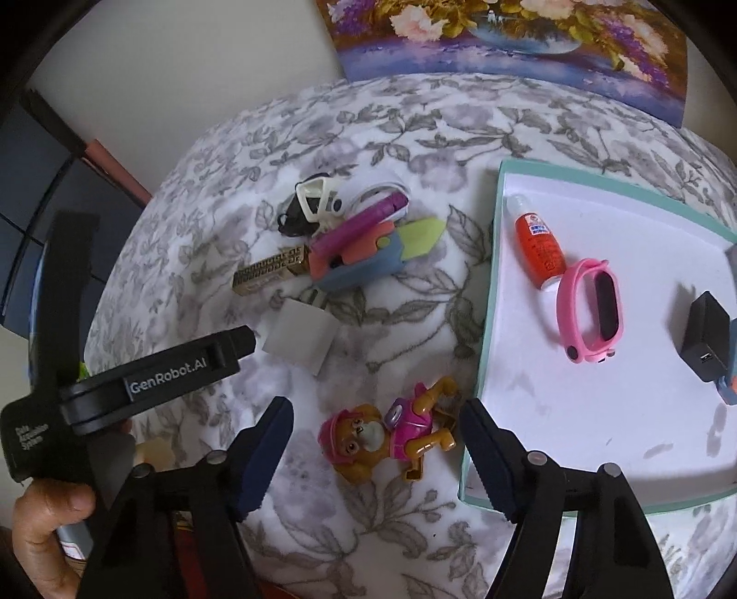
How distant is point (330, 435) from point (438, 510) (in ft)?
0.262

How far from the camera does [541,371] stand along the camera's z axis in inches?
5.76

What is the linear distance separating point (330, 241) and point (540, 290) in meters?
0.147

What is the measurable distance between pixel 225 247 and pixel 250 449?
0.908 ft

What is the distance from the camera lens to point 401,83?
0.312 metres

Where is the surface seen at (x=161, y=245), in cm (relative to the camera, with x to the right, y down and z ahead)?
(-35.5, -13.1, 36.3)

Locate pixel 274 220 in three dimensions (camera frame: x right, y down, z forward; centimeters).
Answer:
(-10.3, -10.9, 26.9)

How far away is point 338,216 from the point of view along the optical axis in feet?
0.649

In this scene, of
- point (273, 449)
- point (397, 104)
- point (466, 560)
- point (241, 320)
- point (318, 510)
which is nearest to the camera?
point (273, 449)

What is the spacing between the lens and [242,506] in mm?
60

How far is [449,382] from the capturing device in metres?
0.151

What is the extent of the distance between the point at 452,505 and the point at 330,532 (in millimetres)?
83

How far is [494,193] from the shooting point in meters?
0.200

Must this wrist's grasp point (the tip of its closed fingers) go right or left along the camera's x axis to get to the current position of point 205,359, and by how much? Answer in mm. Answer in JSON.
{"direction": "left", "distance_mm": 72}

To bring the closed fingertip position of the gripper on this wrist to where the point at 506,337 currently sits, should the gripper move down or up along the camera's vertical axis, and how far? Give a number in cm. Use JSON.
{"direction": "up", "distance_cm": 2.8}

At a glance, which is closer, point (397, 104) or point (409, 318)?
point (409, 318)

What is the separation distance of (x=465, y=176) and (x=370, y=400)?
20.0 cm

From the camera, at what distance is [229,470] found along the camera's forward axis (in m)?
0.067

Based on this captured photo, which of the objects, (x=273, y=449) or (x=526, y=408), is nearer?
(x=273, y=449)

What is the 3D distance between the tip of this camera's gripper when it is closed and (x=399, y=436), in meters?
0.027

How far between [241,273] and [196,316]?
3.18 inches

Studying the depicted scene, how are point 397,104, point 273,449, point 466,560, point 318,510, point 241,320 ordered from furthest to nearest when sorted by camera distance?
point 397,104 → point 241,320 → point 318,510 → point 466,560 → point 273,449

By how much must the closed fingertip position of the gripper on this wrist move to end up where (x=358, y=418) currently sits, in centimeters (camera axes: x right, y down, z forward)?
(-0.9, 1.4, 1.7)

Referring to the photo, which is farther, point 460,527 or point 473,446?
point 460,527

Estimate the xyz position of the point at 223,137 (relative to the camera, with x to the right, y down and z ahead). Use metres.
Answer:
(-0.329, -0.409, 0.456)

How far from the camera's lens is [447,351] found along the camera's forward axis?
17.2 cm

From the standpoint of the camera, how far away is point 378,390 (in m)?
0.178
